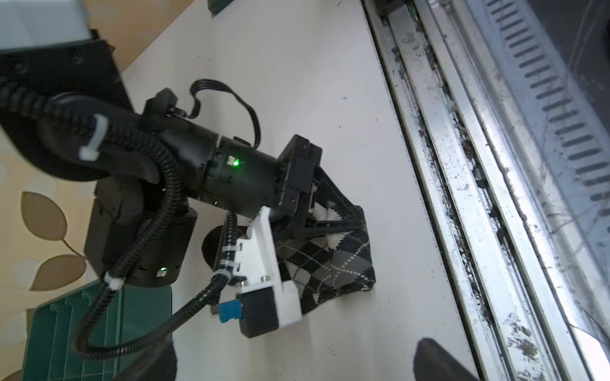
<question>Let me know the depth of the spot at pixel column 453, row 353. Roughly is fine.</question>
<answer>0.21 m</answer>
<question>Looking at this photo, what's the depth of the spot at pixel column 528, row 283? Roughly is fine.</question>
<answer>0.20 m</answer>
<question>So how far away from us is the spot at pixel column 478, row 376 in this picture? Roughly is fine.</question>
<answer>0.20 m</answer>
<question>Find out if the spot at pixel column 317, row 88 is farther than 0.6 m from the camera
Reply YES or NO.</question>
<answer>NO</answer>
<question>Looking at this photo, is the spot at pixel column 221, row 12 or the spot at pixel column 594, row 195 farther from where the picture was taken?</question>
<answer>The spot at pixel column 221, row 12</answer>
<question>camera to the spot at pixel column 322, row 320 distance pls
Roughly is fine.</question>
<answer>0.27 m</answer>
